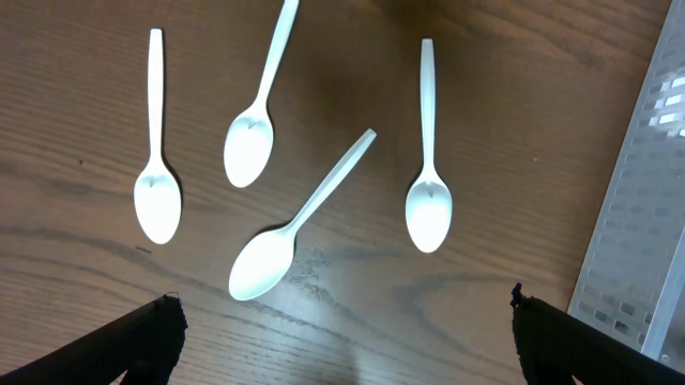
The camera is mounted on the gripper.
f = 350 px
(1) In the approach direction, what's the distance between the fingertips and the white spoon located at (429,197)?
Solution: Approx. 179mm
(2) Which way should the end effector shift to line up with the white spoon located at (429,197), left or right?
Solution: Right
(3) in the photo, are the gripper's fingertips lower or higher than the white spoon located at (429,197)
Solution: Lower
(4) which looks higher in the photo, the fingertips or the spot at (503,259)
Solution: The spot at (503,259)
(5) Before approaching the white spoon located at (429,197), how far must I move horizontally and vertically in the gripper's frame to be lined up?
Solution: 69mm to the right, 54mm down
